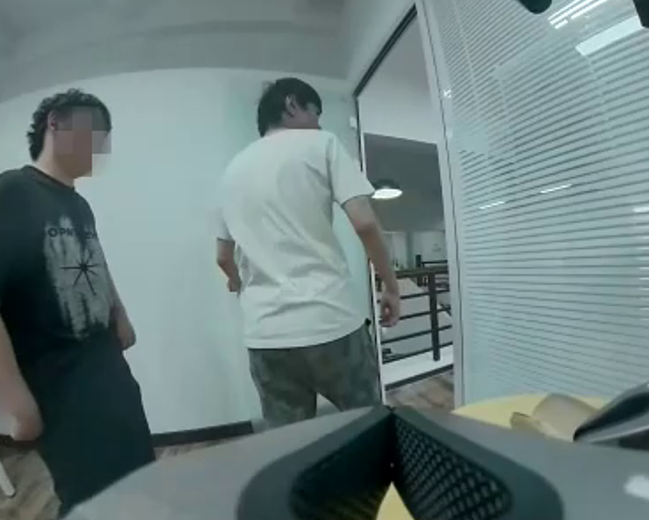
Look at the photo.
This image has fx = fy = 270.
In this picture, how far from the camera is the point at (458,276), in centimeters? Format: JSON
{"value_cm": 89.1}

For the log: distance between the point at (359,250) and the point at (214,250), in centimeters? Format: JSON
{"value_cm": 90.5}

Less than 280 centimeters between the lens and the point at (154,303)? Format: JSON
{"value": true}

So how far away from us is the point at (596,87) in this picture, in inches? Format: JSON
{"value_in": 14.4}

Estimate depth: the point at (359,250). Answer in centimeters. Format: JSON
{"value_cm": 176.7}

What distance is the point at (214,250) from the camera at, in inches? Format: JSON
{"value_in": 62.4}

